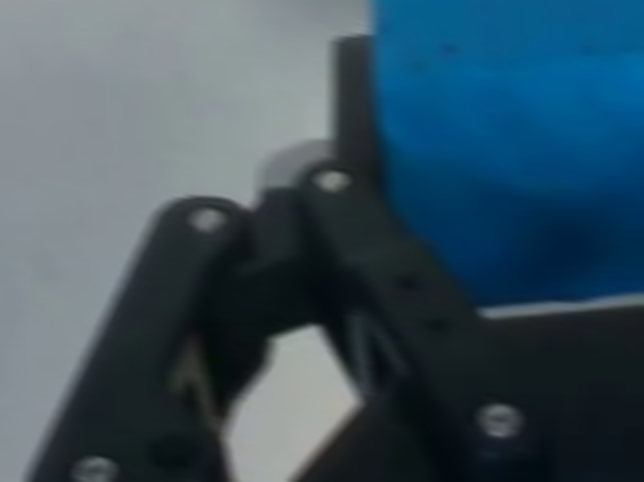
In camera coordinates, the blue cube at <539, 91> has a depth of 188 millimetres.
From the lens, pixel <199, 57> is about 425 millimetres away.
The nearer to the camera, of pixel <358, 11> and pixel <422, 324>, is pixel <422, 324>.
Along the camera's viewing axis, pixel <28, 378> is 477 millimetres out.
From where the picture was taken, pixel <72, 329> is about 468 millimetres away.
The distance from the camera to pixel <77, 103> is 430 millimetres.
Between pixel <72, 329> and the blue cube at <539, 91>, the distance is 303 millimetres.
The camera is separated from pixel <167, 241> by 181 millimetres.
